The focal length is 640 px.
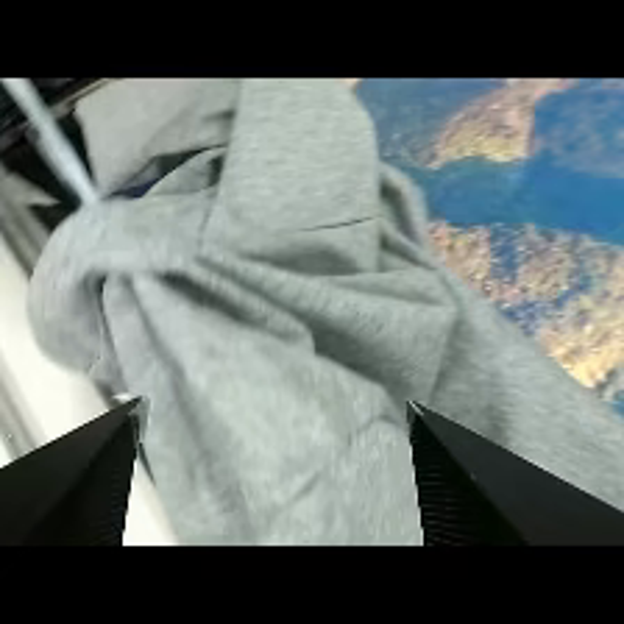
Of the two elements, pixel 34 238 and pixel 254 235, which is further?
pixel 34 238

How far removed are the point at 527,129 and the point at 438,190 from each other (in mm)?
86

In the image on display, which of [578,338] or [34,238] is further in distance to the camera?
[34,238]

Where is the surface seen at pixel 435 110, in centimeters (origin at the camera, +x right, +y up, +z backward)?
(14.6, 20.9, -56.5)

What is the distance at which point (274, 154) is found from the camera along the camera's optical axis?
1.672 ft

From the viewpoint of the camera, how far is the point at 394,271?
481 mm

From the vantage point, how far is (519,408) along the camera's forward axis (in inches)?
17.12

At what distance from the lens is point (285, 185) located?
499mm

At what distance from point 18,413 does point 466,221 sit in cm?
43.9

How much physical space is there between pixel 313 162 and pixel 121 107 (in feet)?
0.731

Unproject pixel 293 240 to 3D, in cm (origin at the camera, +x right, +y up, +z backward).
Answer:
(1.7, 8.0, -48.1)

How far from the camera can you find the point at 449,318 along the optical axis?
17.44 inches

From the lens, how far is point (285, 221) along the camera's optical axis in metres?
0.486

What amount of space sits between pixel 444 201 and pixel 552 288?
11.7 centimetres

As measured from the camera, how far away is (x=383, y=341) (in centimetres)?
42.9

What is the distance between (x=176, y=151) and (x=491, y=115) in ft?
0.901

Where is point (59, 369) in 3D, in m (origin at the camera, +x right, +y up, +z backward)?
(-0.199, -0.021, -0.601)

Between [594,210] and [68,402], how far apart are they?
47.1cm

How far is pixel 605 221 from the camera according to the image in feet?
1.594

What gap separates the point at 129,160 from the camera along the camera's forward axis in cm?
58.1
